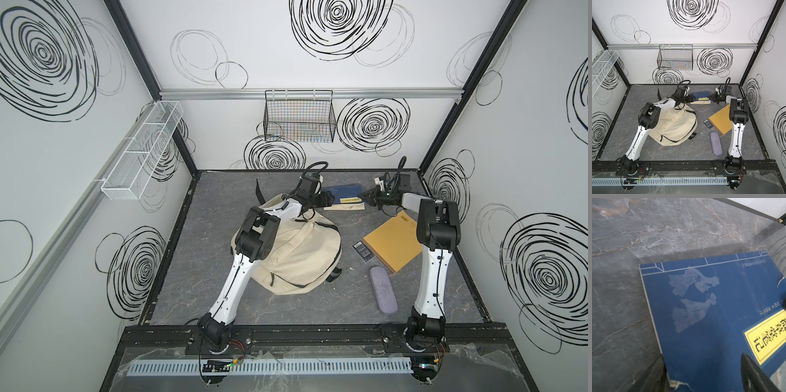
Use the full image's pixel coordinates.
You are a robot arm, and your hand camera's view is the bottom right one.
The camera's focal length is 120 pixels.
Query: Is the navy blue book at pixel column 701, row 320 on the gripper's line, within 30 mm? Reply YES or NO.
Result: YES
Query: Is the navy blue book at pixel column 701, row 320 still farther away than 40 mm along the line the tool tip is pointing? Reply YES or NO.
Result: NO
